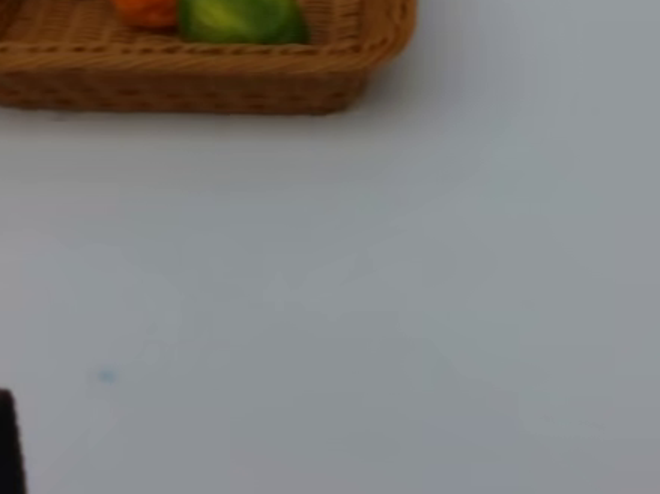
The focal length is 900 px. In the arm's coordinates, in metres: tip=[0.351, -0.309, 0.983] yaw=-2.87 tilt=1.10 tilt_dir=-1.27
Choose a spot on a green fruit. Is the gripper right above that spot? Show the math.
Green fruit: at (238, 2)
Spot straight below the gripper: below the image
Gap right in the image ≈ -0.062 m
Gap up in the image ≈ 0.360 m
Image right, in the arm's axes = (cos(yaw), sin(yaw)) = (cos(-2.87), sin(-2.87)) = (-0.963, -0.268)
Image up, in the arm's axes = (-sin(yaw), cos(yaw)) = (0.268, -0.963)
Move = gap right × image right + gap up × image up = -0.062 × (-0.963, -0.268) + 0.360 × (0.268, -0.963) = (0.156, -0.330) m
Goal = tip + move = (0.351, -0.309) + (0.156, -0.330) = (0.507, -0.639) m
Distance to move = √(0.156² + (-0.330)²) = 0.365 m
Lined up (within 0.02 m)? 0.365 ≥ 0.02, so no
